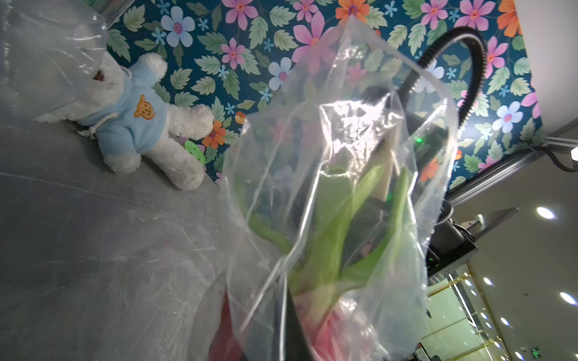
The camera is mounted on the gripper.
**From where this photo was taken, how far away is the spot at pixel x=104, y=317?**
21.9 centimeters

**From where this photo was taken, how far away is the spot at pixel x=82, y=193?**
27.0 centimeters

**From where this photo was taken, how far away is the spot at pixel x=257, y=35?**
55.4 centimeters

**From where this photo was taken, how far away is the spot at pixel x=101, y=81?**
27.4 centimeters

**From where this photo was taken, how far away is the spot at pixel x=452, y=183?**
68.7 centimeters

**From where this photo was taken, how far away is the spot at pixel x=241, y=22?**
54.3 centimeters

